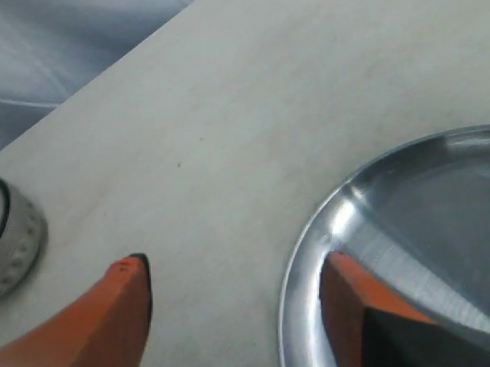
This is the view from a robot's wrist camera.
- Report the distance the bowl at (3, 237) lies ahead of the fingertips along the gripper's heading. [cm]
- Approx. 22 cm
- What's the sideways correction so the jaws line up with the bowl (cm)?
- Left by 21 cm
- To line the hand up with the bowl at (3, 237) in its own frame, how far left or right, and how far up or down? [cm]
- Left by 21 cm; down by 11 cm
